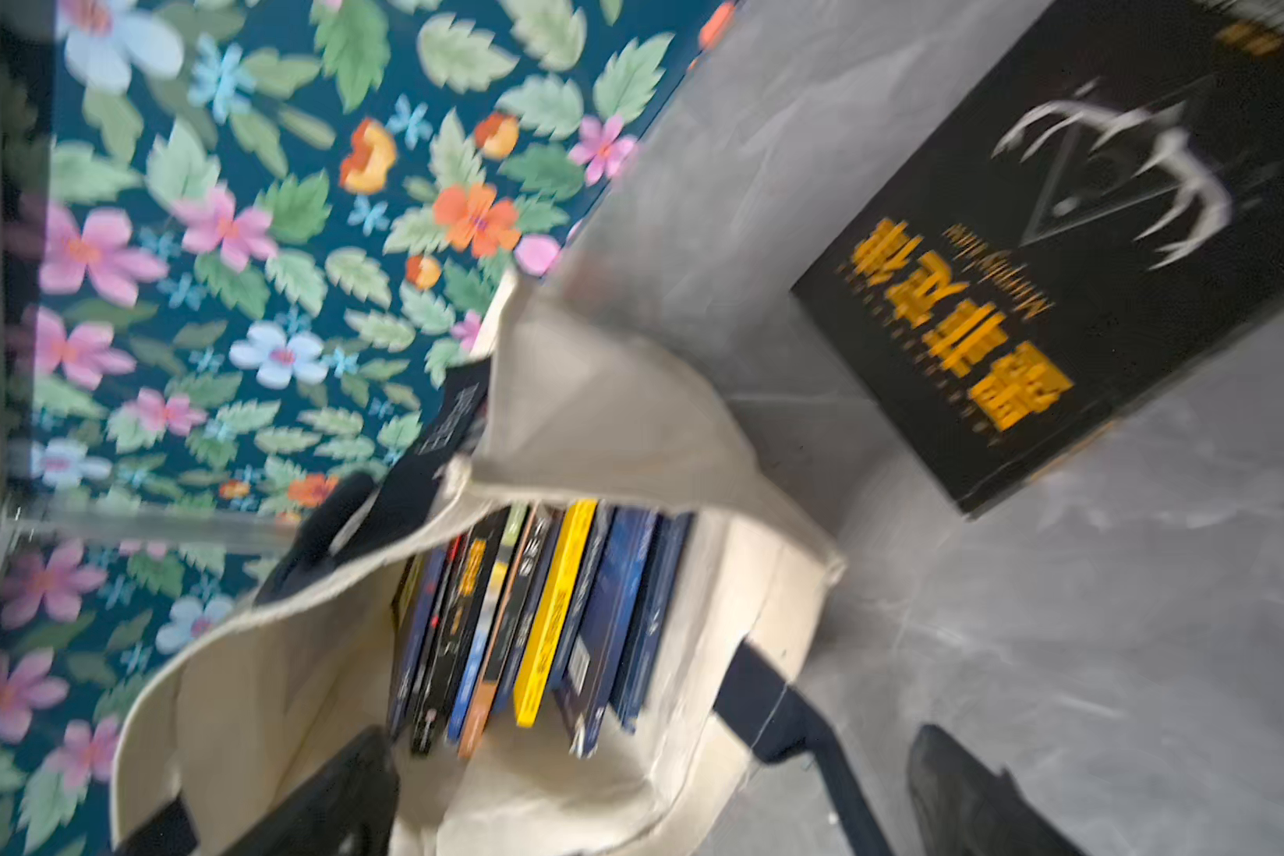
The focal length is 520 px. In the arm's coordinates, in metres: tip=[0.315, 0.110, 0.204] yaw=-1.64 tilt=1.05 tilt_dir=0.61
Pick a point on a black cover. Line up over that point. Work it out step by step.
Black cover: pixel (1078, 267)
Spot straight below the gripper: (982, 679)
Offset right in the picture ≈ 0.062 m
Offset up in the picture ≈ 0.149 m
Picture right, in the arm's axes = (cos(yaw), sin(yaw)) = (cos(-1.64), sin(-1.64)) = (-0.069, -0.998)
Picture up, in the arm's axes = (-sin(yaw), cos(yaw)) = (0.998, -0.069)
Move = offset right * picture right + offset up * picture up = 0.062 * (-0.069, -0.998) + 0.149 * (0.998, -0.069) = (0.144, -0.072) m
Goal = tip + move = (0.315, 0.110) + (0.144, -0.072) = (0.459, 0.038) m
Distance to move = sqrt(0.144^2 + (-0.072)^2) = 0.161 m
Lined up before the move (within 0.02 m)? 0.161 >= 0.02, so no
